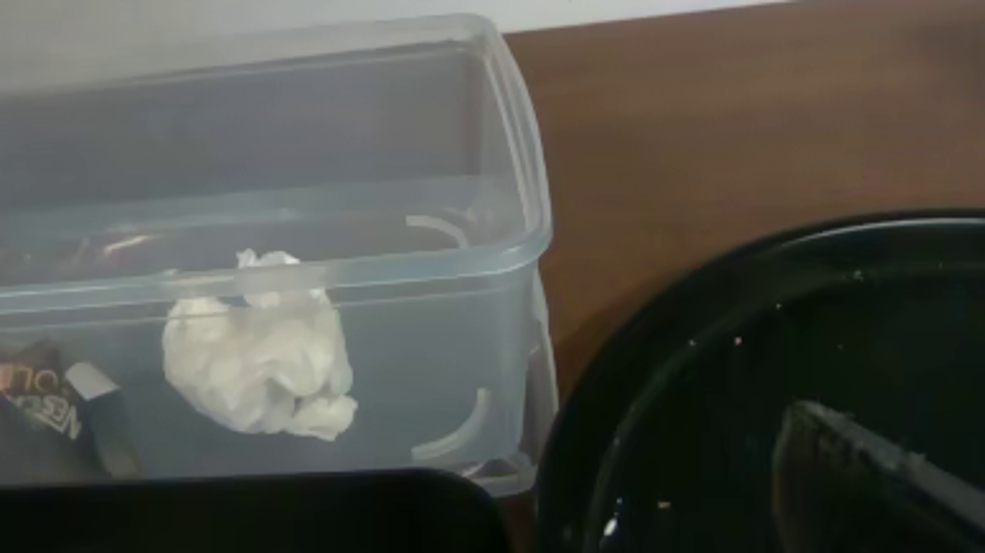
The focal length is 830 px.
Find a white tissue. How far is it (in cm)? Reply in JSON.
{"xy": [255, 361], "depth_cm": 26.8}
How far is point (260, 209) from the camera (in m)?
0.436
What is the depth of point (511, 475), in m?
0.278
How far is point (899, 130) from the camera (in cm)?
44.9
